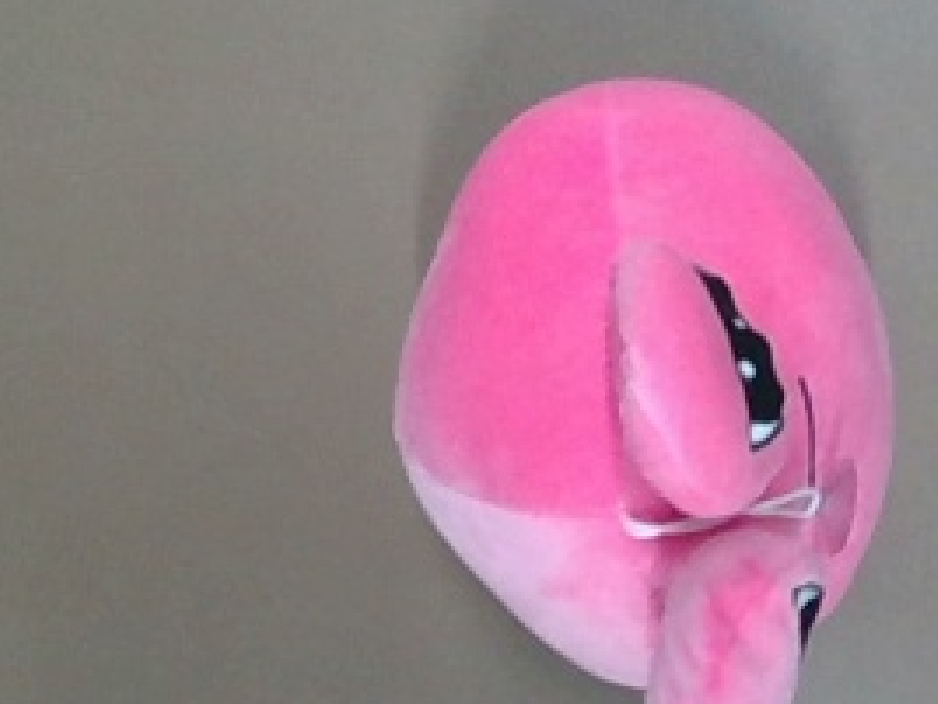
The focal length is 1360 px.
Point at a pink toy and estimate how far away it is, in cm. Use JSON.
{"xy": [642, 383], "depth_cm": 31.4}
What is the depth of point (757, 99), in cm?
47.5
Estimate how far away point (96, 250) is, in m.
0.510
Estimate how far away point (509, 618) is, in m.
0.520
